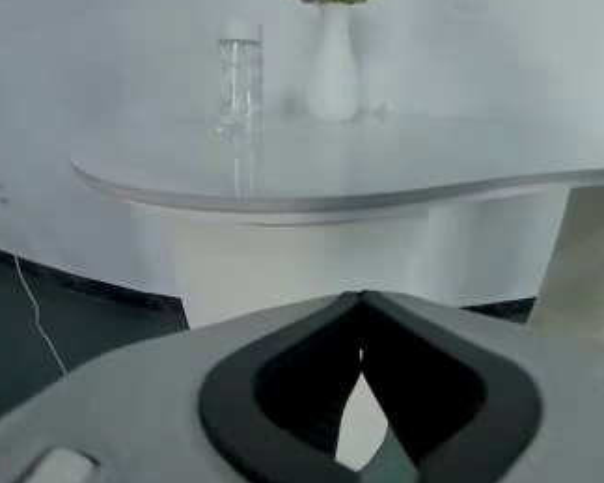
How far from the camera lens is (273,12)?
0.565m

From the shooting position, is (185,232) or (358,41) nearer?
(185,232)

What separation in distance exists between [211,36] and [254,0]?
0.150 meters

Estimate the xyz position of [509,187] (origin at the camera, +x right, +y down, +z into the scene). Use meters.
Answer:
(0.162, -0.034, 0.181)

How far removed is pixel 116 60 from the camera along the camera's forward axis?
2.225ft

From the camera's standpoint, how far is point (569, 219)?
1.552 feet

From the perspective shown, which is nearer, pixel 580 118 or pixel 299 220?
pixel 299 220

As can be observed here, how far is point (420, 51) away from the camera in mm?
560

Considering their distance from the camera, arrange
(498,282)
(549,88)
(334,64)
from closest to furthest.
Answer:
(334,64) → (549,88) → (498,282)

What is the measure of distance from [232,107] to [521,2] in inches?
33.03

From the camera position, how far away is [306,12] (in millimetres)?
554

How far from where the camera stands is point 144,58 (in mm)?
667

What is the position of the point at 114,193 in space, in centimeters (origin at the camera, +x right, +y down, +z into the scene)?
(-11.9, -2.4, 16.9)

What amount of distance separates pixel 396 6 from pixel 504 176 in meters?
0.642

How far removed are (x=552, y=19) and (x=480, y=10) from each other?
265mm

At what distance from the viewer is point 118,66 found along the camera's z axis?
685mm

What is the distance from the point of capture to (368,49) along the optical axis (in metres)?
0.579

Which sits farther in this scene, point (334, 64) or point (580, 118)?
point (580, 118)

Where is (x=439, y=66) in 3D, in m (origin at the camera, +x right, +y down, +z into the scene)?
(0.350, -0.446, 0.571)

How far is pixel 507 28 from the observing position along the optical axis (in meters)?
0.481

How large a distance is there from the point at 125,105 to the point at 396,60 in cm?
79.9

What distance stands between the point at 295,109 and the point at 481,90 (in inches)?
20.71

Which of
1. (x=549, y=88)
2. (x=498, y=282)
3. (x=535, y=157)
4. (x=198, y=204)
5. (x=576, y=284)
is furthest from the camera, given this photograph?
(x=498, y=282)
